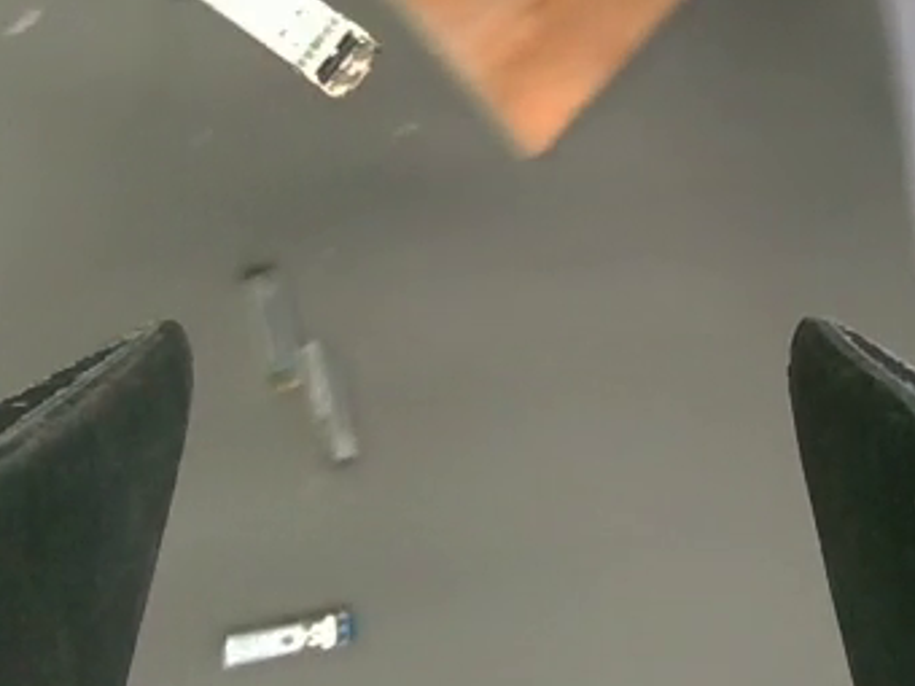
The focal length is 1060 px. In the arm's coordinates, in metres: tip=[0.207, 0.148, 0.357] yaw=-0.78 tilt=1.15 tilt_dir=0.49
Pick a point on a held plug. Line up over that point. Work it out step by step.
Held plug: at (278, 20)
Where the gripper would land: (36, 390)
Offset right in the picture ≈ -0.012 m (measured parallel to the ground, though from here the point appears right of the landing spot)
Offset up in the picture ≈ 0.066 m
Picture right, in the arm's axes = (cos(yaw), sin(yaw)) = (cos(-0.78), sin(-0.78)) = (0.711, -0.703)
Picture up, in the arm's axes = (-sin(yaw), cos(yaw)) = (0.703, 0.711)
Move = offset right * picture right + offset up * picture up = -0.012 * (0.711, -0.703) + 0.066 * (0.703, 0.711) = (0.038, 0.055) m
Target = tip + move = (0.207, 0.148) + (0.038, 0.055) = (0.245, 0.203) m
Distance to move = sqrt(0.038^2 + 0.055^2) = 0.067 m
Lined up before the move (within 0.02 m)? 0.067 >= 0.02, so no
